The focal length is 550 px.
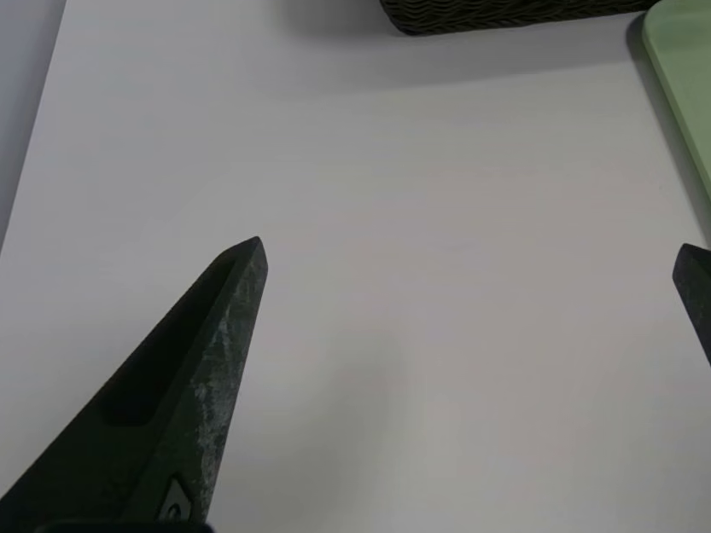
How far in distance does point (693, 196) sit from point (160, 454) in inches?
12.99

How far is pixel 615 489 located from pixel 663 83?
25.6 cm

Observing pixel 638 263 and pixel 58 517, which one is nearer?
pixel 58 517

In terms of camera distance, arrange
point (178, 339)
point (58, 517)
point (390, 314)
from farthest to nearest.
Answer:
1. point (390, 314)
2. point (178, 339)
3. point (58, 517)

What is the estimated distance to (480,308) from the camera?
0.966 feet

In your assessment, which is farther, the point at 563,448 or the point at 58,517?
the point at 563,448

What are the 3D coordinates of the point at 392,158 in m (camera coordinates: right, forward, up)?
(0.025, 0.351, 0.069)

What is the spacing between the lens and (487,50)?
38.3 centimetres

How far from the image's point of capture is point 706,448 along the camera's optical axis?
0.242m

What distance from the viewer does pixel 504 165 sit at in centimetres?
33.6

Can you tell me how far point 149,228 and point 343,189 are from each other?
12.0cm

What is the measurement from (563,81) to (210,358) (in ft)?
1.131

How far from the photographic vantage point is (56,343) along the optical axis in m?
0.326

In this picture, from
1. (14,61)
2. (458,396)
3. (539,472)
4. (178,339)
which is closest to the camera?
(178,339)

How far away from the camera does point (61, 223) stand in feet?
1.199

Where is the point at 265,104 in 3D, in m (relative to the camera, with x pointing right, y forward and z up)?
(-0.060, 0.389, 0.111)

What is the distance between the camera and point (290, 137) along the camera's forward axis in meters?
0.372

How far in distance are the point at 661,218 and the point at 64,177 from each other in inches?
14.81

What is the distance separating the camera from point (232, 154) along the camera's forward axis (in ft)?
1.220

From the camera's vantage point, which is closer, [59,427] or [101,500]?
[101,500]

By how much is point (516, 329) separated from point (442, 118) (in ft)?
0.504

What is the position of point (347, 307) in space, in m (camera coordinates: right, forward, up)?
(-0.003, 0.308, -0.023)

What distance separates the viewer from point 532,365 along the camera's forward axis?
0.275 metres
